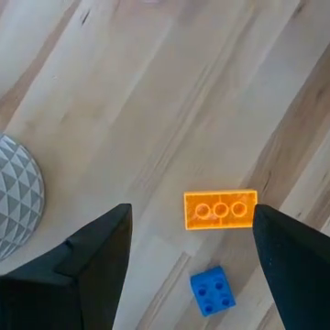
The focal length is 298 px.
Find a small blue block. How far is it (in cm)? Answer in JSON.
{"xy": [212, 291], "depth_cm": 26.3}
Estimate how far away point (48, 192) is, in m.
0.281
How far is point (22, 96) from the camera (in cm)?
28.0
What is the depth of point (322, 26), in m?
0.271
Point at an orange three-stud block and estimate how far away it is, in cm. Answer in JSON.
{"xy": [220, 210], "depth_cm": 25.9}
